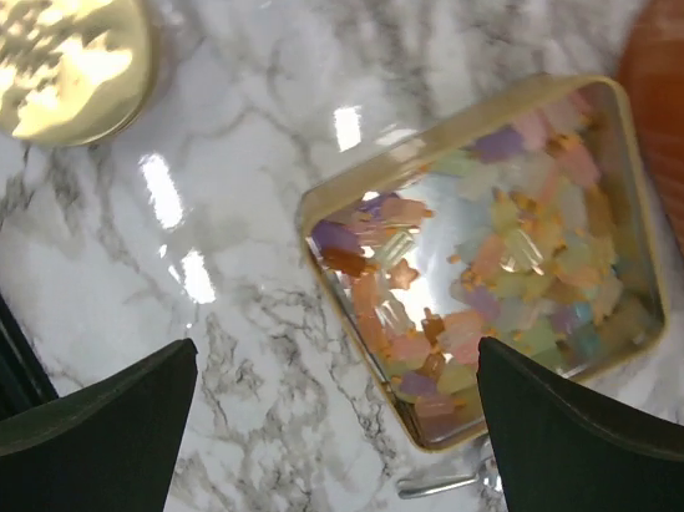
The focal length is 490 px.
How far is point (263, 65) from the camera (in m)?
0.264
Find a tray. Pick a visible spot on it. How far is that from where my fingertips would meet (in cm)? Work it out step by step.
Where the fingertips would meet: pixel (334, 351), depth ≈ 14.9 cm
Tray: pixel (498, 224), depth ≈ 31.2 cm
Forward = object depth - fingertip depth = 31.2 - 14.9 = 16.3 cm
Right of the fingertips ≈ 9.8 cm
Down from the fingertips ≈ -5.9 cm
Straight-line distance = sqrt(forward^2 + right^2 + down^2) = sqrt(16.3^2 + 9.8^2 + (-5.9)^2) = 19.9 cm
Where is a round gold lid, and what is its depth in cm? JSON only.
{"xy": [56, 60], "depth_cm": 19.0}
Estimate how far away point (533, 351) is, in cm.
35.2
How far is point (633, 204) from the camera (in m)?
0.283
